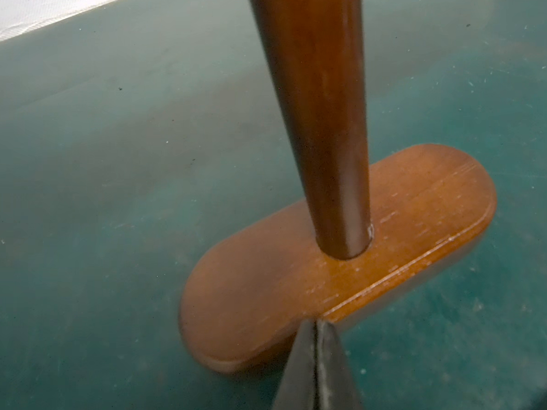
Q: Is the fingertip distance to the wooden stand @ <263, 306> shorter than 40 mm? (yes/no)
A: Yes
